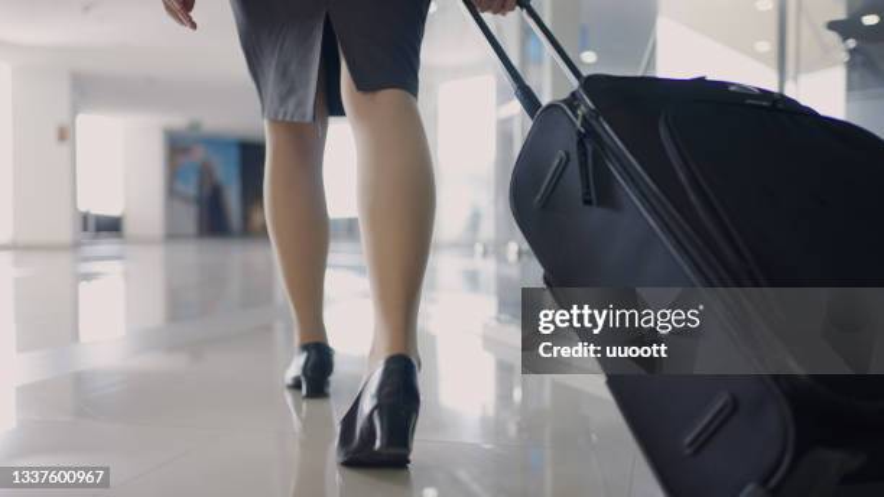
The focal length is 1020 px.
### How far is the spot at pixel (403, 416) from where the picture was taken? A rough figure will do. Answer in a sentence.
The camera is 119 cm from the spot at pixel (403, 416).

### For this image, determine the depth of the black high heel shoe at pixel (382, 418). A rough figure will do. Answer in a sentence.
It's roughly 119 cm from the lens.

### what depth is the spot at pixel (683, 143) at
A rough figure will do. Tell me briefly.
Somewhere near 99 cm.

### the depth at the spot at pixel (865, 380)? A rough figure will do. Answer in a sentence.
Its depth is about 90 cm.

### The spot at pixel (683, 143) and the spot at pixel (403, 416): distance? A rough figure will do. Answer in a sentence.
They're about 46 cm apart.

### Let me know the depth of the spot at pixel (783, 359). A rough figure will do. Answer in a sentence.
I'd estimate 89 cm.

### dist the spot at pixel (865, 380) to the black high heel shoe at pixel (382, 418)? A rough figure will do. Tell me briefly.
roughly 53 cm

